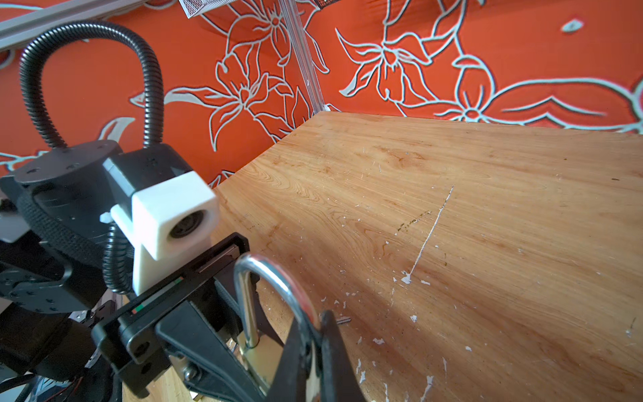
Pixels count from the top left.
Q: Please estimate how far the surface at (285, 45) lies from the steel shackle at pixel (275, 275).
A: 81.4 cm
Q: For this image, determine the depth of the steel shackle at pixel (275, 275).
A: 7.7 cm
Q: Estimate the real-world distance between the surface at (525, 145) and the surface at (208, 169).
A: 74.4 cm
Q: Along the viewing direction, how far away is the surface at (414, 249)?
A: 30.5 cm
